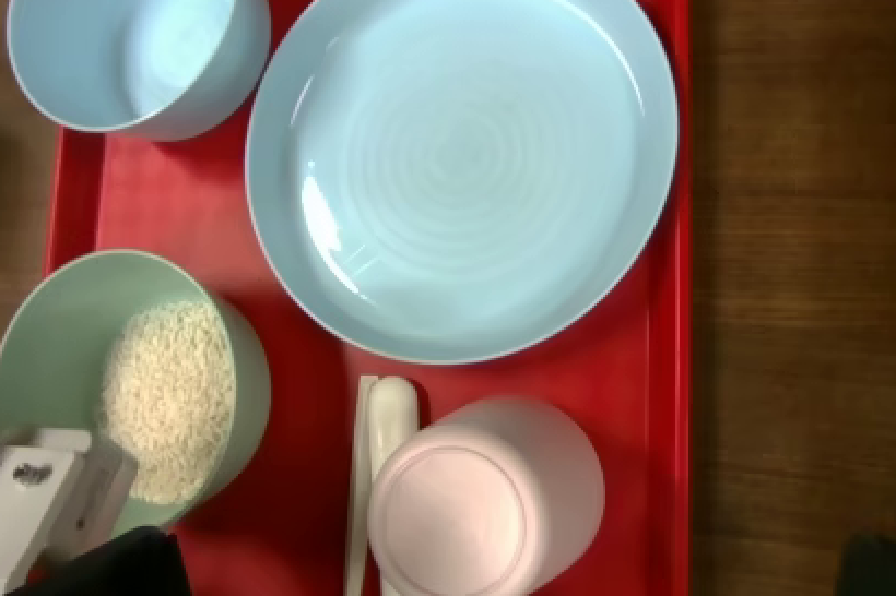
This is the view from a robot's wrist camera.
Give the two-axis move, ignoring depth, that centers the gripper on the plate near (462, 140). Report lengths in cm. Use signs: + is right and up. (-2.3, 0.8)
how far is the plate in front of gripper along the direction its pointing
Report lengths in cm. 24.1
